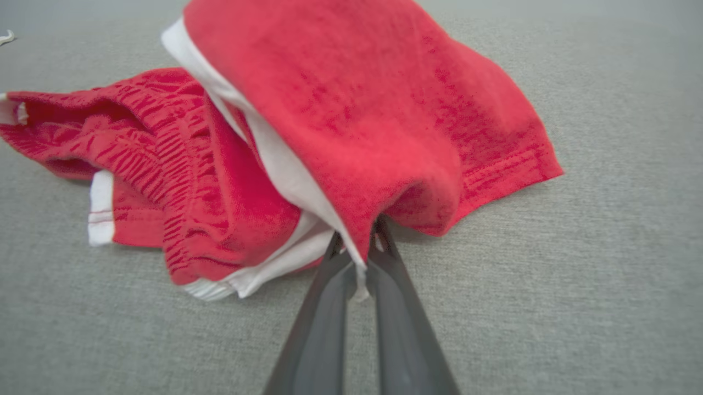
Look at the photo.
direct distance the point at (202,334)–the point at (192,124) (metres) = 0.10
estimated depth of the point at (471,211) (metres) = 0.14
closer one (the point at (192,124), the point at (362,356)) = point at (362,356)
